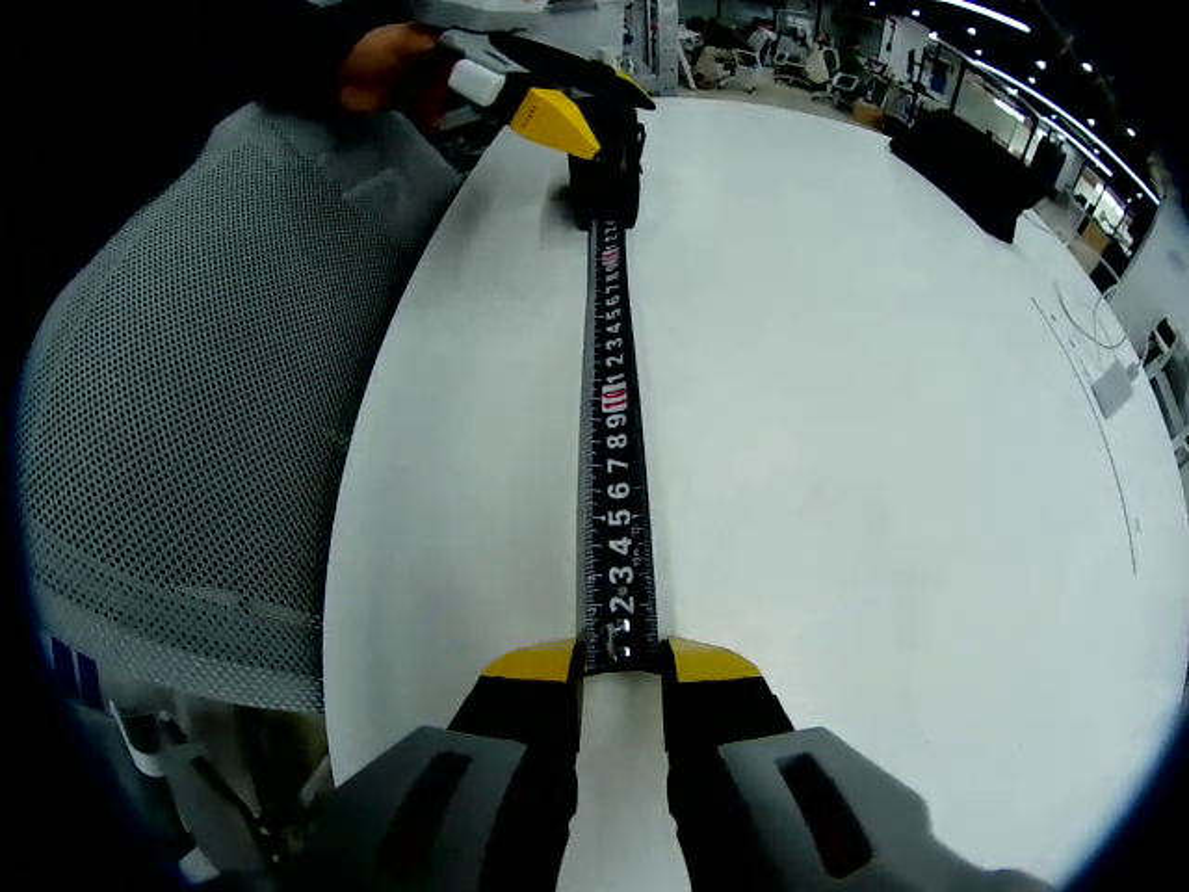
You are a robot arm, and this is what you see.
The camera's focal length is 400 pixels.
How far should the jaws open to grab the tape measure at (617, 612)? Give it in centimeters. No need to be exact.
~2 cm
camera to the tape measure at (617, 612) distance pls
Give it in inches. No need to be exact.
~5 in
